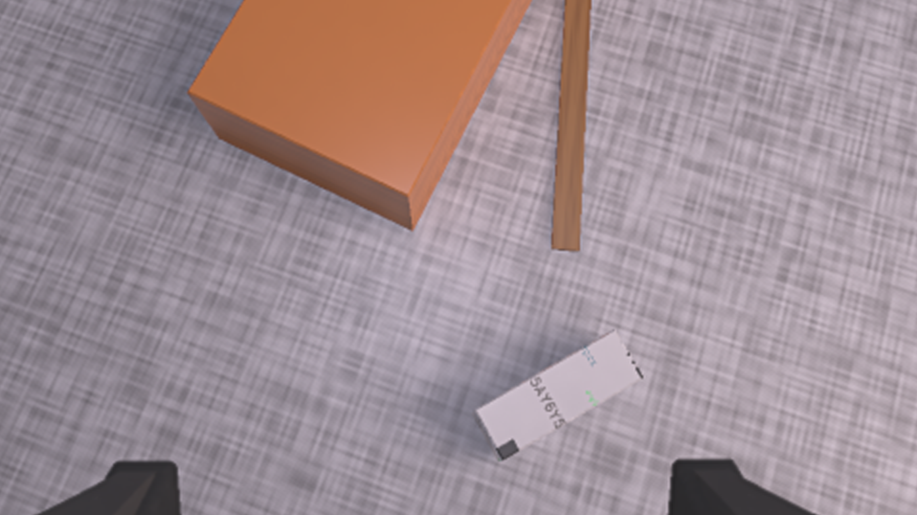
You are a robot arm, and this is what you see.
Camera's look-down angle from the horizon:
78 degrees
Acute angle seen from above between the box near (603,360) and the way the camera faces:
56 degrees
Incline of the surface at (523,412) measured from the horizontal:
0 degrees
